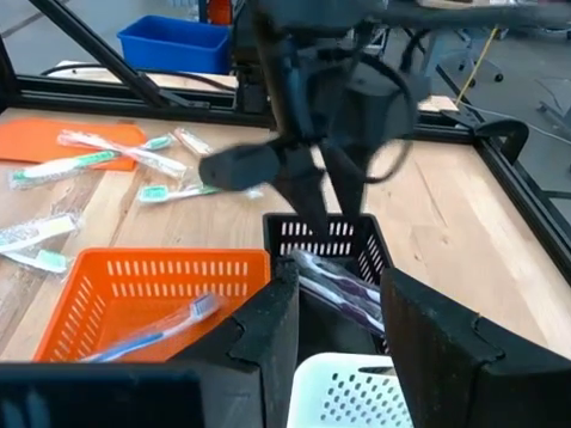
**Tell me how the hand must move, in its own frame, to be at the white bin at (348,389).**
1.9 centimeters to the right, 12.7 centimeters down, 8.9 centimeters forward

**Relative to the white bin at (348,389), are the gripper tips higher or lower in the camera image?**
higher

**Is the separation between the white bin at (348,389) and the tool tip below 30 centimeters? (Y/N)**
Y

